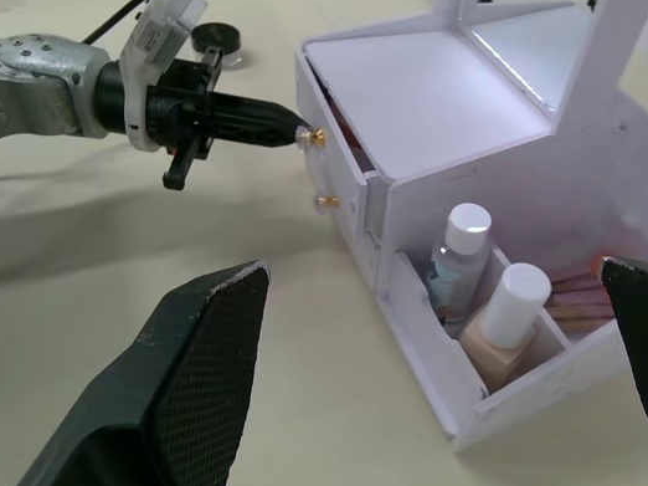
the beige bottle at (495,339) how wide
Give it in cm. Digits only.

3.0

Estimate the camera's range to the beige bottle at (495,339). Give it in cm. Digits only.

25.7

